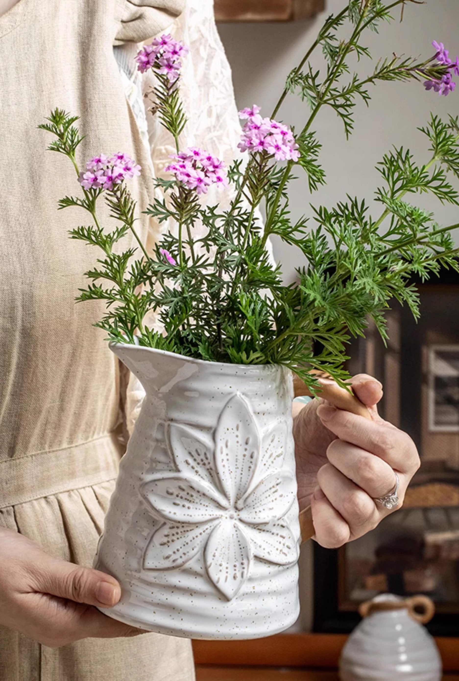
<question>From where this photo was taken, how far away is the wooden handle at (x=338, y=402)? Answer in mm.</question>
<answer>About 730 mm</answer>
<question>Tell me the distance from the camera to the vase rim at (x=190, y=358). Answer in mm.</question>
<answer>About 628 mm</answer>
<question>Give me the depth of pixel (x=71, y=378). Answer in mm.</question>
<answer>About 858 mm</answer>
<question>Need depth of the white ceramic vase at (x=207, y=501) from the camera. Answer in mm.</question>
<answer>About 643 mm</answer>
